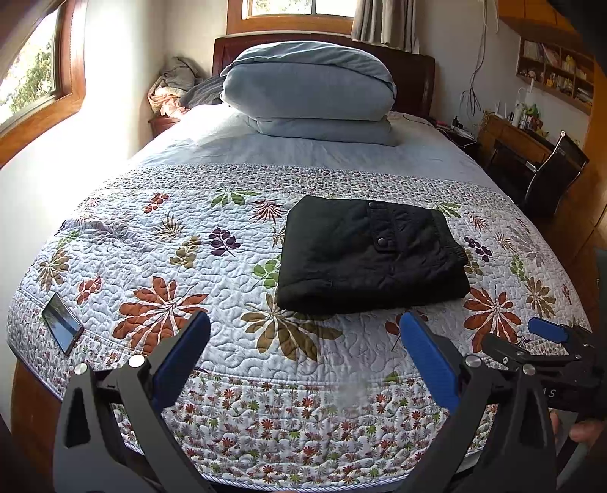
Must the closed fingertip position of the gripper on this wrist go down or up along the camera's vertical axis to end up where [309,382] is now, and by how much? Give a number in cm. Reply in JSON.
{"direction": "down", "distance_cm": 14.0}

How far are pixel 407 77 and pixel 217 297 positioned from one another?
2038mm

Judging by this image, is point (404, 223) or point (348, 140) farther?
point (348, 140)

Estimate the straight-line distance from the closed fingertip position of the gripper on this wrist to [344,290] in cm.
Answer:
20.0

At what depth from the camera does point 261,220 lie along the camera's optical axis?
1.714 feet

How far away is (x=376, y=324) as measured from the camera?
1.105 ft

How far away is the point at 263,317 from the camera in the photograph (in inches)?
13.33

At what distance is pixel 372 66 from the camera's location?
29.43 inches

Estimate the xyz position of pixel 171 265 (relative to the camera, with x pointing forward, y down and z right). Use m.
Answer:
(0.391, 0.031, -0.255)

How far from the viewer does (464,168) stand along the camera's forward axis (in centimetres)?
84.1

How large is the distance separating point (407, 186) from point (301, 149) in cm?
42.1

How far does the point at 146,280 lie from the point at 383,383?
1.406ft

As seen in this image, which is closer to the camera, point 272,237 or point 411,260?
point 411,260

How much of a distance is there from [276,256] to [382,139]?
781 millimetres

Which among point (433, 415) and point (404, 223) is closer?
point (433, 415)

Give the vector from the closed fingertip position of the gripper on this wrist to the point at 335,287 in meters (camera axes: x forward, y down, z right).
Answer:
(0.192, 0.019, 0.043)

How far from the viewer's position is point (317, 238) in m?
0.381

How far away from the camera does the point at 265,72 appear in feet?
2.295

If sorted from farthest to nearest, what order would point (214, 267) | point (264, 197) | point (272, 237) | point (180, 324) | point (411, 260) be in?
point (264, 197), point (272, 237), point (214, 267), point (411, 260), point (180, 324)

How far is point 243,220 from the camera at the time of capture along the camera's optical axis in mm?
518

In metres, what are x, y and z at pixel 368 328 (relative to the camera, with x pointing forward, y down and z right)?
(0.332, 0.120, 0.096)

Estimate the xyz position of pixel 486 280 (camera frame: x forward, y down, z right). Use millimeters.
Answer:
(397, 68, 402)

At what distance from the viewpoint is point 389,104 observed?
0.795 metres

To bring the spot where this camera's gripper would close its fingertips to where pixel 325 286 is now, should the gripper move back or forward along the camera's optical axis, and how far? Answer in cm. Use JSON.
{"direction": "forward", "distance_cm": 19.4}

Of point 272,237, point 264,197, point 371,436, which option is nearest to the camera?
point 371,436

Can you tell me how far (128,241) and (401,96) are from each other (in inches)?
79.23

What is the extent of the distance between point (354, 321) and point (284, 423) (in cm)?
18.4
